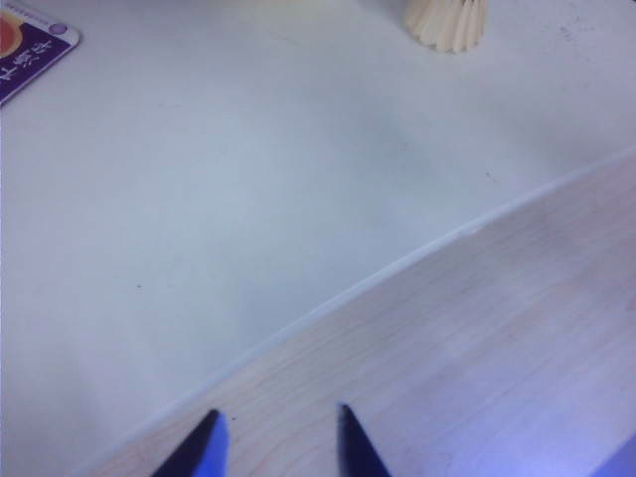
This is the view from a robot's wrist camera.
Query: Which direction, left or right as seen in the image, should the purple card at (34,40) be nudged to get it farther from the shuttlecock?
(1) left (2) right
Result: 1
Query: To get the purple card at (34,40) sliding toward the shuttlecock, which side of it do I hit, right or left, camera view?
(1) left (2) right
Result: 1
